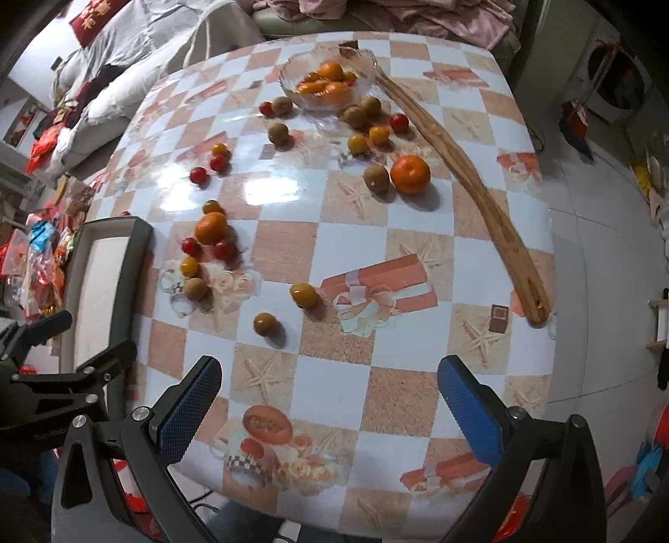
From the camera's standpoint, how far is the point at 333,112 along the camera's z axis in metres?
0.273

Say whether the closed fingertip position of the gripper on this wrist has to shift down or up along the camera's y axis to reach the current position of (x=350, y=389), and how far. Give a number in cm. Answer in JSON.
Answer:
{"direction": "down", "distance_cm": 5.6}

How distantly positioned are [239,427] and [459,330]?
0.232 metres

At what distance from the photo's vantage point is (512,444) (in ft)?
0.163

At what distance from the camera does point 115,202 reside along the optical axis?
32.9cm

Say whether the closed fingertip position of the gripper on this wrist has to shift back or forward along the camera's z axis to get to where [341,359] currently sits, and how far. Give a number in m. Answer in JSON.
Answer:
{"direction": "forward", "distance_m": 0.091}

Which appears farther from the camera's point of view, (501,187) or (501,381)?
(501,187)

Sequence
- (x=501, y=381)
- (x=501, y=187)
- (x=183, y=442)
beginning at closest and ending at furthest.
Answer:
(x=183, y=442) → (x=501, y=381) → (x=501, y=187)

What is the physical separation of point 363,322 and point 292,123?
258 millimetres

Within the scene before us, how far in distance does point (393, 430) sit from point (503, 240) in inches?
7.96

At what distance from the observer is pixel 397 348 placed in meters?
0.213

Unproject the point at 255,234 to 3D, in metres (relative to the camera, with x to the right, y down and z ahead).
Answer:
(-0.076, -0.053, 0.258)

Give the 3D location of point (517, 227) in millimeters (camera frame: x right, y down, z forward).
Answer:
(193, -60, 207)

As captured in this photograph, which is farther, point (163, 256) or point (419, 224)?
point (163, 256)

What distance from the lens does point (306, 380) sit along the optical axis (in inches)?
8.72

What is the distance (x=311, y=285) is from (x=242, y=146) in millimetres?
214

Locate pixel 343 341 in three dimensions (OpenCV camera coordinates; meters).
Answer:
(0.013, 0.049, 0.223)

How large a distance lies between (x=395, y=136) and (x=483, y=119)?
0.436 ft

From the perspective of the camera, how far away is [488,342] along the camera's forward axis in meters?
0.197

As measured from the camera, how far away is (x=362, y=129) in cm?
26.1

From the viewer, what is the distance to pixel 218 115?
0.313 m

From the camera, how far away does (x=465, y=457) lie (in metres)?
0.178

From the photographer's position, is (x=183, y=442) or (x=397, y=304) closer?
(x=183, y=442)

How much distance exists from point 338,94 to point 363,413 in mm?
328

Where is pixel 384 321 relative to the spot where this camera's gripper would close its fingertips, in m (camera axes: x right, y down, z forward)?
(0.048, -0.005, 0.090)

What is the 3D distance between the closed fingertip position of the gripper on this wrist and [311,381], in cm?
10.6

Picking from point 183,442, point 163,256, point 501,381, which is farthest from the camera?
point 163,256
